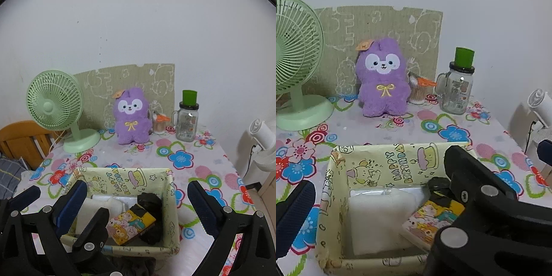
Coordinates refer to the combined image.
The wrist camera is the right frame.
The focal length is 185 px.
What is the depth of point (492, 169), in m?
0.34
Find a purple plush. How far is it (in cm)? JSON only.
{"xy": [383, 81], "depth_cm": 45.0}
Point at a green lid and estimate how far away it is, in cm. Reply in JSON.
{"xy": [464, 58], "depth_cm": 42.5}
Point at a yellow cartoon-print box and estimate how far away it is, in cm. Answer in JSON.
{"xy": [329, 207], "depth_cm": 16.9}
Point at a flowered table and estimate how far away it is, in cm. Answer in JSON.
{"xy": [365, 130], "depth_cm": 43.4}
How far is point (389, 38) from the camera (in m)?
0.49
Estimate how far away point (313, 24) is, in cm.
28.4
